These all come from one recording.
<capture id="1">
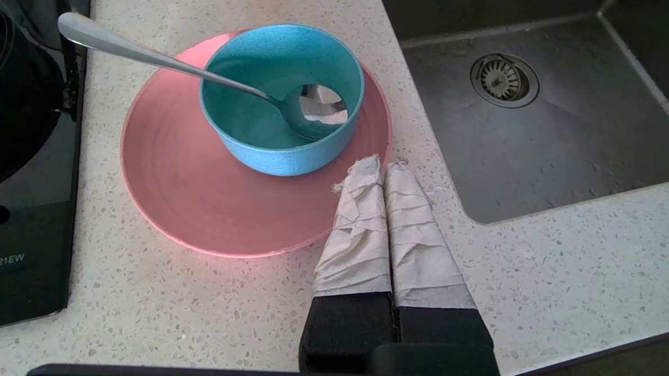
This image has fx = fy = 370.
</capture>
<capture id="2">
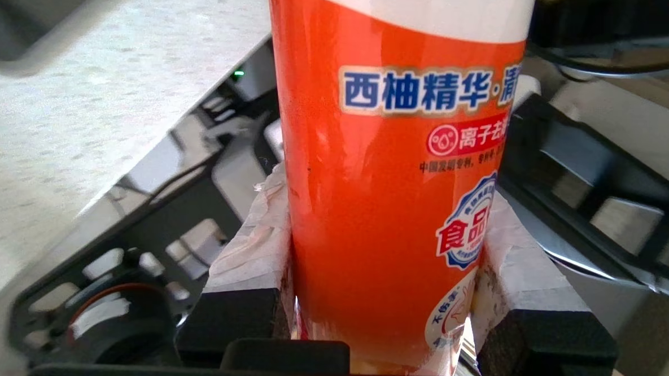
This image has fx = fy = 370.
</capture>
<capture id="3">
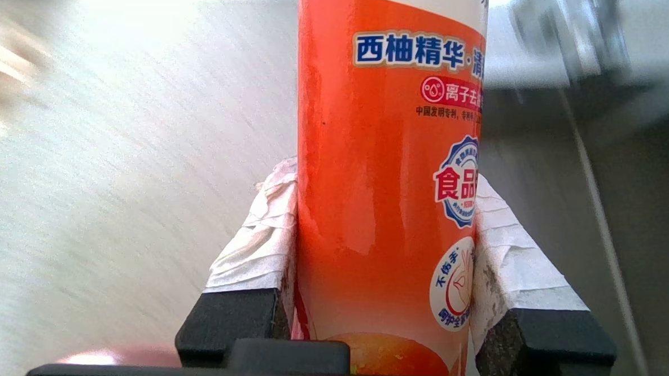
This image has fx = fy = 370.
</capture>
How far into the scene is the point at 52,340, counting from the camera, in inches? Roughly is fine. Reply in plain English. In this image, the depth of the point at 52,340 is roughly 10 in.
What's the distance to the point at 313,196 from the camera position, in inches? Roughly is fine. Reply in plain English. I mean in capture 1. The point at 313,196 is at a depth of 11 in.
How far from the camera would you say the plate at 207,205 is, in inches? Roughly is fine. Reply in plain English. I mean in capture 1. The plate at 207,205 has a depth from the camera of 11 in.
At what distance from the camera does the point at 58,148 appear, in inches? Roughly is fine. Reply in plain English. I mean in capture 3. Seen from the camera, the point at 58,148 lies at a depth of 12 in.
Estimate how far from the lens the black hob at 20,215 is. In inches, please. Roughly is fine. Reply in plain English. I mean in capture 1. The estimated depth of the black hob at 20,215 from the camera is 11 in.
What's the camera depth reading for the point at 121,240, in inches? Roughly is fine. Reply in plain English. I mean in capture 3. Along the camera's viewing axis, the point at 121,240 is 11 in out.
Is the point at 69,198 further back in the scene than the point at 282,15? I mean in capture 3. Nope.
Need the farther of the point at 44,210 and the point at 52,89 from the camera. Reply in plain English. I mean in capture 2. Seen from the camera, of the point at 44,210 and the point at 52,89 the further one is the point at 44,210.
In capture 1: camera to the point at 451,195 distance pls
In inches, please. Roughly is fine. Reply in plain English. The distance from the camera to the point at 451,195 comes out to 12 in.
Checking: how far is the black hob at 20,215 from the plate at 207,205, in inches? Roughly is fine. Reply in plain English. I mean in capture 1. From the black hob at 20,215 to the plate at 207,205 it is 5 in.
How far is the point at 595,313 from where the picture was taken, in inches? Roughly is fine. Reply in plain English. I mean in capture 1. The depth of the point at 595,313 is 10 in.
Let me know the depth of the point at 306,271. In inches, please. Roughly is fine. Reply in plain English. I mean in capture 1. Measured from the camera, the point at 306,271 is 10 in away.
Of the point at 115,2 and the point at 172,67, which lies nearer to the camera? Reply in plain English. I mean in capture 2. Of the point at 115,2 and the point at 172,67, the one in front from the camera's view is the point at 115,2.
